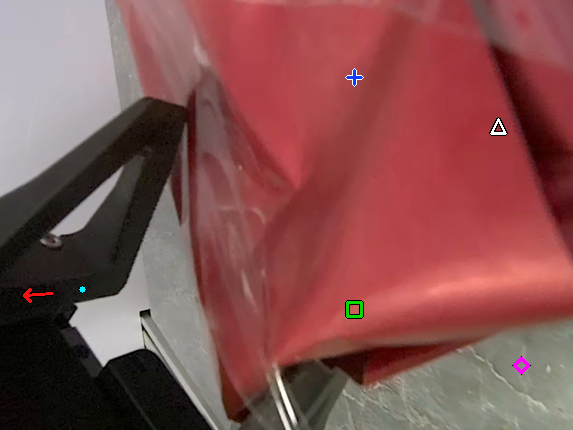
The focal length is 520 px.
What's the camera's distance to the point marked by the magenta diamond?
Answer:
Maybe 15.1 cm.
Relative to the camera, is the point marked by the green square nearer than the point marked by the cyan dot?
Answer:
Yep.
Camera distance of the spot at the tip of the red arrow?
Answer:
Roughly 14.9 cm from the viewpoint.
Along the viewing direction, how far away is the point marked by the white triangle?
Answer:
I'd say 4.6 cm.
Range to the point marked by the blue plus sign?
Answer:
The point marked by the blue plus sign sits about 6.2 cm away.
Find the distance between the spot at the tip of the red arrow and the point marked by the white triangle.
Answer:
approx 14.0 cm
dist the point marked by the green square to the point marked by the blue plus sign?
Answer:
Roughly 2.7 cm.
